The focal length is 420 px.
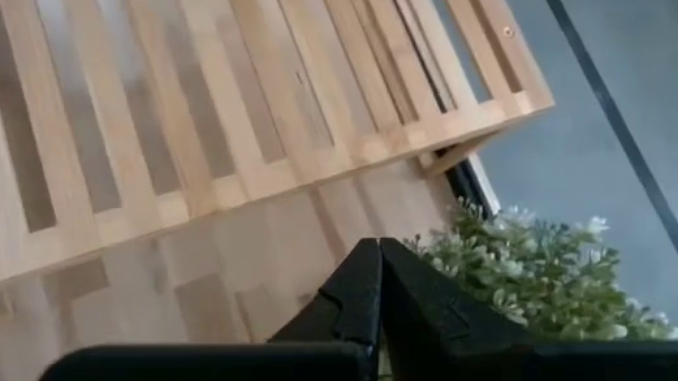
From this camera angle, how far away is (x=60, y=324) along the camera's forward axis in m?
0.323

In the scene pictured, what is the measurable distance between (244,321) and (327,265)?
85mm

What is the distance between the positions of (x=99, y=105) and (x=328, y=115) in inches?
4.47

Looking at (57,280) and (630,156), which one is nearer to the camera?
(57,280)

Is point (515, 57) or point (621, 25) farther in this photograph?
point (621, 25)

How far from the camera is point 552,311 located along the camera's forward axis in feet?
0.606

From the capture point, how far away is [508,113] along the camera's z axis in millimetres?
258

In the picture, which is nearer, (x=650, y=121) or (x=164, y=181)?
(x=164, y=181)

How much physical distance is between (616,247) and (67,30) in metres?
1.682

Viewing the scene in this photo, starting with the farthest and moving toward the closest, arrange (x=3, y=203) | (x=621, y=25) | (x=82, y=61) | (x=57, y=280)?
1. (x=621, y=25)
2. (x=57, y=280)
3. (x=82, y=61)
4. (x=3, y=203)

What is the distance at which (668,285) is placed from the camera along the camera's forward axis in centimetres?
146.5

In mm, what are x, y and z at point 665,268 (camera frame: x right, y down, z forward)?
(1161, 278, 1478)

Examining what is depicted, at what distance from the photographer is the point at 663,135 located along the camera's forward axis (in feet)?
5.344

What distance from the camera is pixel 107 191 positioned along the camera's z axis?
200mm

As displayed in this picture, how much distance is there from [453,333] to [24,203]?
206 mm

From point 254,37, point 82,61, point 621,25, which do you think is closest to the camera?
point 82,61

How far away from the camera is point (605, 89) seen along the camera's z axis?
63.68 inches

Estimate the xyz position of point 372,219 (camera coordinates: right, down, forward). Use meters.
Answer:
(0.032, 0.027, 0.401)

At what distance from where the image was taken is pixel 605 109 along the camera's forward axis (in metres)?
1.592

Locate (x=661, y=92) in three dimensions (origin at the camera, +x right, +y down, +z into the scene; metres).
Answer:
(1.315, -0.398, 1.682)

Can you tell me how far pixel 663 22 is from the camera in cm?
178.1

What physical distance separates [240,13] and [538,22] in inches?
67.46

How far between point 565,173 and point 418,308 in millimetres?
1616
